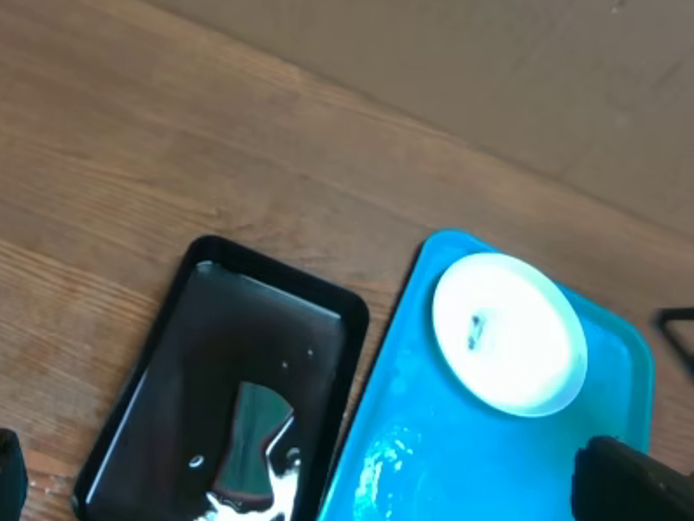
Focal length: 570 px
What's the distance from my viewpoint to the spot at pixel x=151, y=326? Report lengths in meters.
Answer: 0.516m
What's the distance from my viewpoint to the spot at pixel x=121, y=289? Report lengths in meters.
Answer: 0.522m
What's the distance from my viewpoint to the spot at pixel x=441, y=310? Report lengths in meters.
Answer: 0.627m
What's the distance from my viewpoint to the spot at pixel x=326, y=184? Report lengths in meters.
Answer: 0.665m
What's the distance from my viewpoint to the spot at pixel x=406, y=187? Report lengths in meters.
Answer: 0.704m
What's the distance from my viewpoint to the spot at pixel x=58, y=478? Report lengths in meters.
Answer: 0.434m
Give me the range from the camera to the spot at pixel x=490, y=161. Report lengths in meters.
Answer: 0.777m
